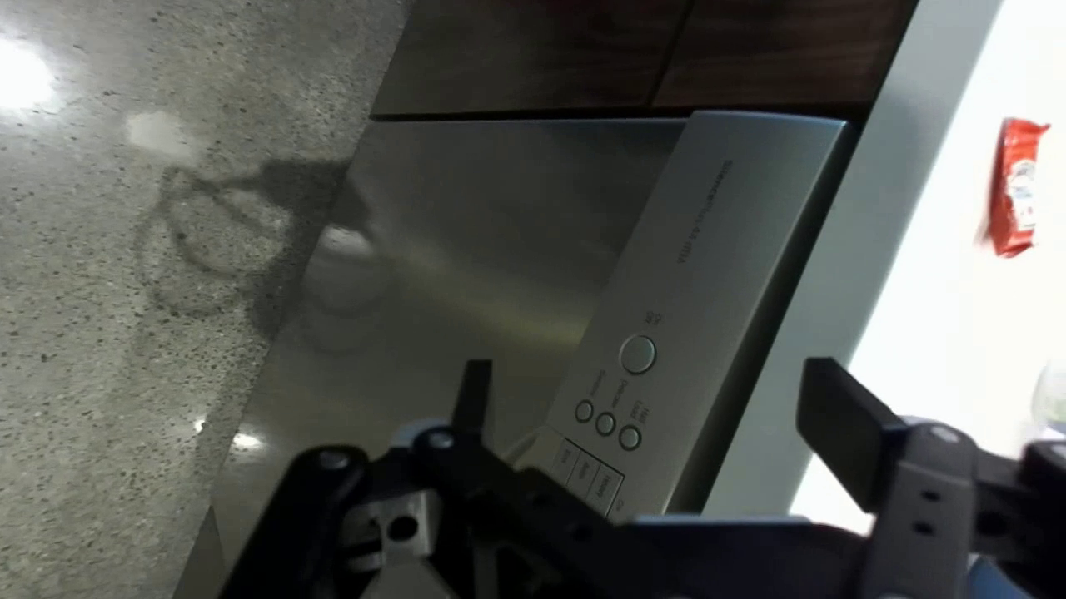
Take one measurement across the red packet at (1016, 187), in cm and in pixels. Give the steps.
Actual span ~ 6.3 cm
Edges: (1007, 256), (1026, 121)
Span in pixels = sqrt((1026 - 1007)**2 + (256 - 121)**2) = 136 px
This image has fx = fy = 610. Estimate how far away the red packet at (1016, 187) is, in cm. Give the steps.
Distance from the camera = focal length * actual span / span in pixels = 610 * 6.3 / 136 = 28.3 cm
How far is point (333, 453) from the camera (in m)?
0.109
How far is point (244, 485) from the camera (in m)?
0.803
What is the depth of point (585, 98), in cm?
46.9
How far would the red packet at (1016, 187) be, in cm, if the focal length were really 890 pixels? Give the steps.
Distance from the camera = focal length * actual span / span in pixels = 890 * 6.3 / 136 = 41.2 cm
